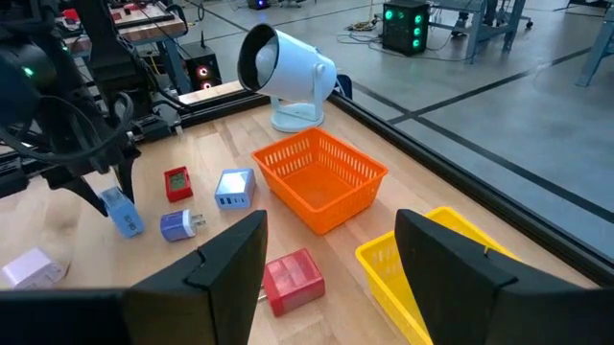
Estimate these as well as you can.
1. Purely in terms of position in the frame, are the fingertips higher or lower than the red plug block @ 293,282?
higher
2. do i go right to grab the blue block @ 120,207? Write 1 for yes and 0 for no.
0
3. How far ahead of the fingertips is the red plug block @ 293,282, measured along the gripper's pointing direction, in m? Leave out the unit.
0.145
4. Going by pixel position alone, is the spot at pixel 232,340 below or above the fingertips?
below
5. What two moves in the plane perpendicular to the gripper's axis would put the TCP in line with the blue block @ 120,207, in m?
left 0.233, down 0.116
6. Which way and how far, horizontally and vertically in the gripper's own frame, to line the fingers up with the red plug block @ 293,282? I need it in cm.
left 2.3, down 14.9
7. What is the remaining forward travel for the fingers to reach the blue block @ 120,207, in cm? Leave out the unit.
23.6
